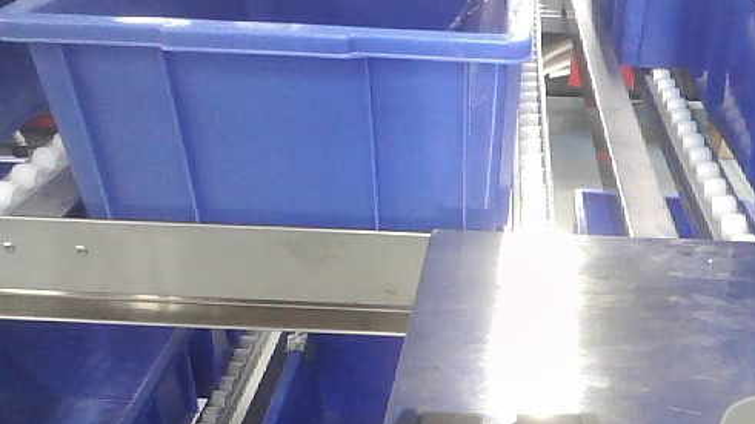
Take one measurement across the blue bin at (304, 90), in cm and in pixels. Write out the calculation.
True span: about 31.8 cm
Edge pixels: (46, 90), (517, 90)
Span in the image = 517 - 46 = 471 px
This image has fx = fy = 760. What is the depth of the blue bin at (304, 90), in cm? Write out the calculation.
Depth = focal length * true span / span in the image = 760 * 31.8 / 471 = 51.3 cm
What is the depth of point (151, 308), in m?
0.618
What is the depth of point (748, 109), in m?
0.663
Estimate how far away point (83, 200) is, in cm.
56.8
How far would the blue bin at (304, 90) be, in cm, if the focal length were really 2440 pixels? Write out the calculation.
Depth = focal length * true span / span in the image = 2440 * 31.8 / 471 = 164.7 cm
